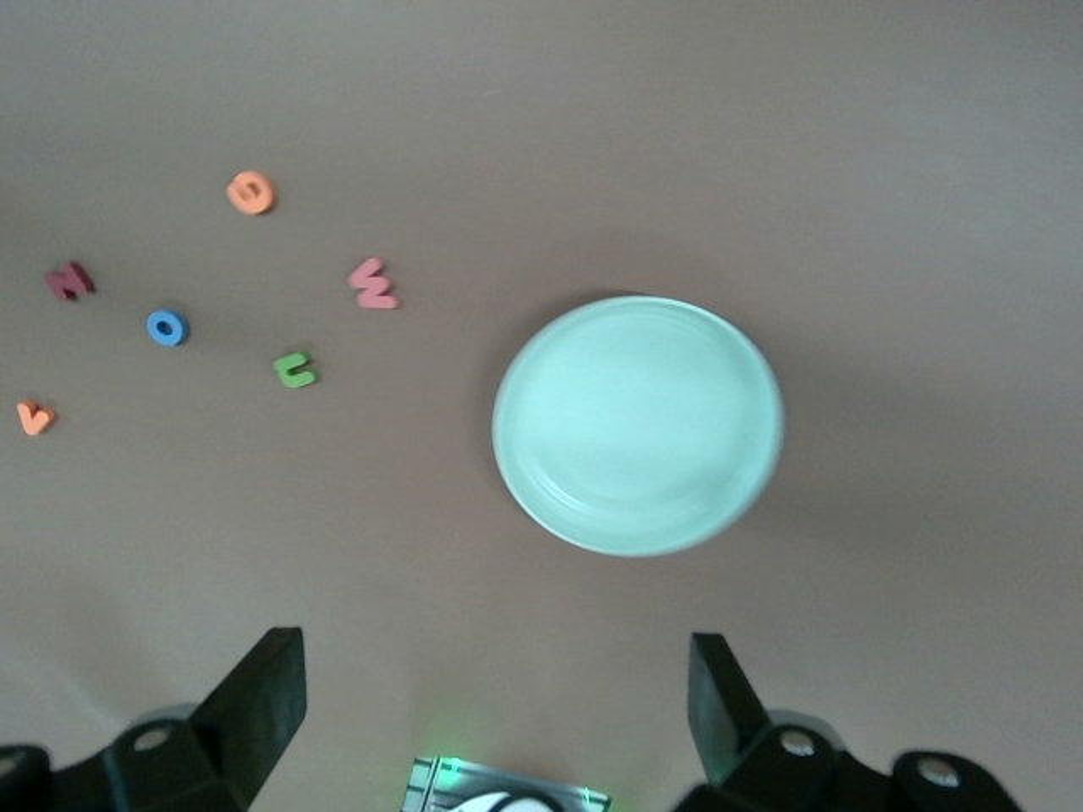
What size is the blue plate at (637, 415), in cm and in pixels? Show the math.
True span ≈ 20.1 cm
Opposite edges: (493, 426), (782, 426)
Span in the image = 782 − 493 = 289 px
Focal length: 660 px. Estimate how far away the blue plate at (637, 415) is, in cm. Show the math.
Distance from the camera = focal length × true span / span in the image = 660 × 20.1 / 289 = 45.9 cm
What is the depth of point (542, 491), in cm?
49.5
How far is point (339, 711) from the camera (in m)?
0.604
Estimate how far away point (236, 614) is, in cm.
56.5
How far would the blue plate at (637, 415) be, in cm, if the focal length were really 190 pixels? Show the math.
Distance from the camera = focal length × true span / span in the image = 190 × 20.1 / 289 = 13.2 cm
